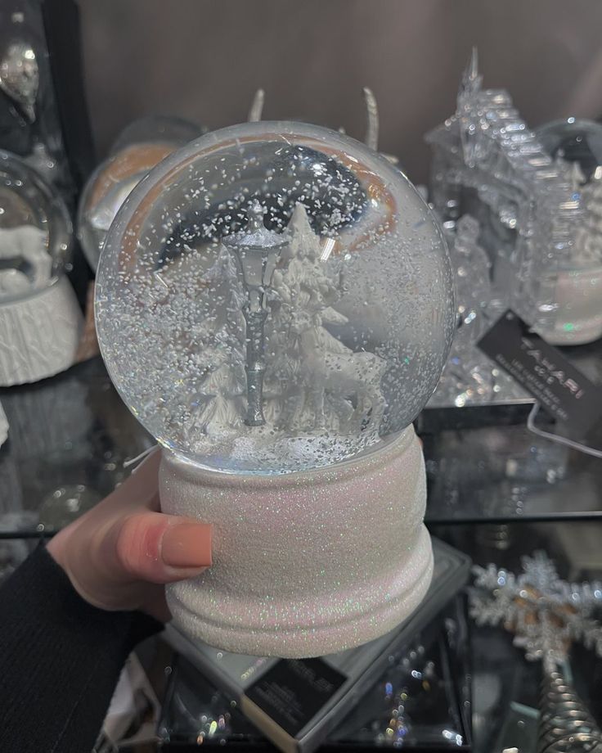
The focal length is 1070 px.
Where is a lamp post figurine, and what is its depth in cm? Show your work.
Location: (255, 310)
Edges: (253, 425), (257, 202)
Size in pixels = sqrt((257 - 253)^2 + (425 - 202)^2) = 223 px
Actual size ≈ 6.0 cm
Depth = focal length * actual size / size in pixels = 1070 * 6.0 / 223 = 28.8 cm
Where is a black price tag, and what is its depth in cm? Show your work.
Location: (295, 691)
Edges: (258, 706), (340, 673)
Size in pixels = sqrt((340 - 258)^2 + (706 - 673)^2) = 88 px
Actual size ≈ 3.4 cm
Depth = focal length * actual size / size in pixels = 1070 * 3.4 / 88 = 41.3 cm
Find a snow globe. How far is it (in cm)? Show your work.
Location: (284, 375)
Edges: (255, 125), (316, 653)
Size in pixels = sqrt((316 - 255)^2 + (653 - 125)^2) = 532 px
Actual size ≈ 14.4 cm
Depth = focal length * actual size / size in pixels = 1070 * 14.4 / 532 = 29.0 cm
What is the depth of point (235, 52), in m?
0.504
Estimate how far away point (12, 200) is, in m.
0.433
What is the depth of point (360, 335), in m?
0.293
